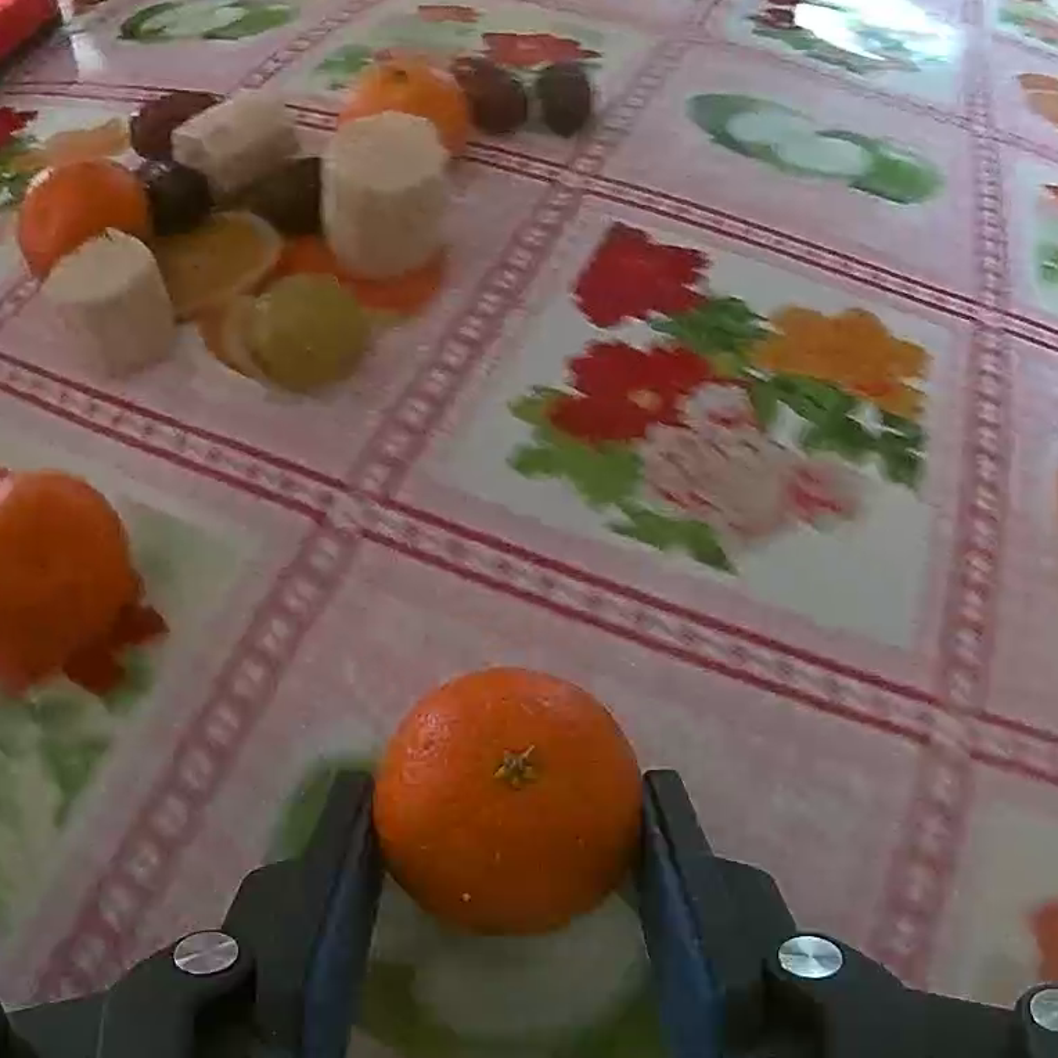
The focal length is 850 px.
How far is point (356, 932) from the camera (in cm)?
9.3
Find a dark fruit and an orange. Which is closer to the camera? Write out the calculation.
Dark fruit: at (492, 92), depth ≈ 22.0 cm
Orange: at (507, 785), depth ≈ 9.8 cm
Comparison: 9.8 < 22.0
Closer: orange
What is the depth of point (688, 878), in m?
0.089
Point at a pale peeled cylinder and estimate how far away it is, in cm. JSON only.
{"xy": [384, 172], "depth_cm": 16.9}
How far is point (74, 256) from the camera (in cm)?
16.9
